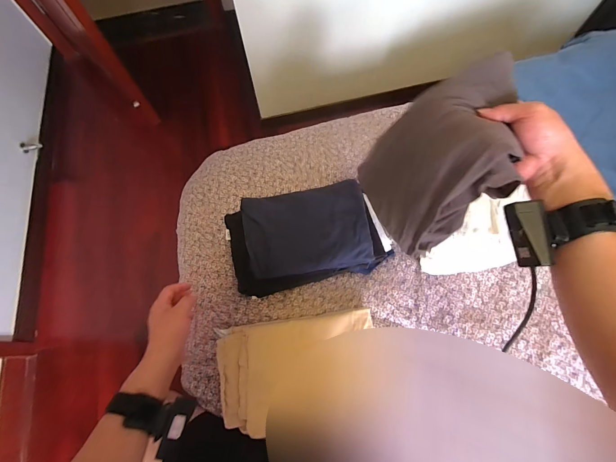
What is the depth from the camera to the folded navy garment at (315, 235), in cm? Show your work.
Edges: (245, 241), (368, 221)
Physical size across the line of sight ≈ 23.3 cm
Size in the image = √((368 − 245)² + (241 − 221)²) = 125 px
Focal length ≈ 290 px
Distance from the camera = focal length × physical size ÷ size in the image = 290 × 23.3 ÷ 125 = 54.1 cm
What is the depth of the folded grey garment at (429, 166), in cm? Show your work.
Edges: (367, 198), (517, 94)
Physical size across the line of sight ≈ 25.4 cm
Size in the image = √((517 − 367)² + (198 − 94)²) = 183 px
Distance from the camera = focal length × physical size ÷ size in the image = 290 × 25.4 ÷ 183 = 40.3 cm
